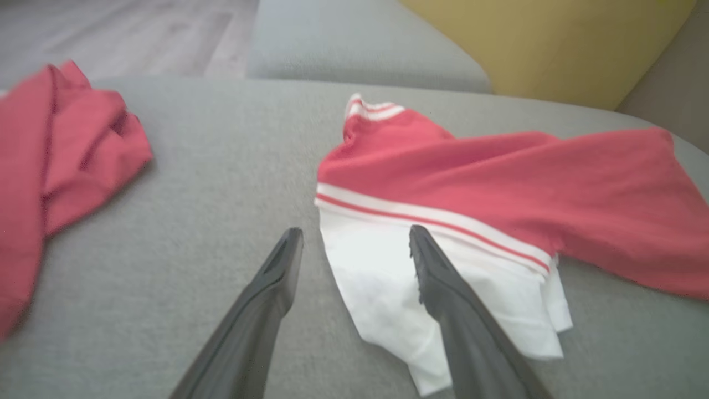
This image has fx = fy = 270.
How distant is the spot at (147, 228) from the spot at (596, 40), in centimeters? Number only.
79.5
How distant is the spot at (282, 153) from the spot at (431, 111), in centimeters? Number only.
20.3
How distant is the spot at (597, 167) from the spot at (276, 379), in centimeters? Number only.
27.7
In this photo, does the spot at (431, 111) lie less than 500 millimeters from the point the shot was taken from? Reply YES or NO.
YES
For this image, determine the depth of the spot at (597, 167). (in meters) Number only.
0.213
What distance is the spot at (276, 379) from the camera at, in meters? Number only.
0.131
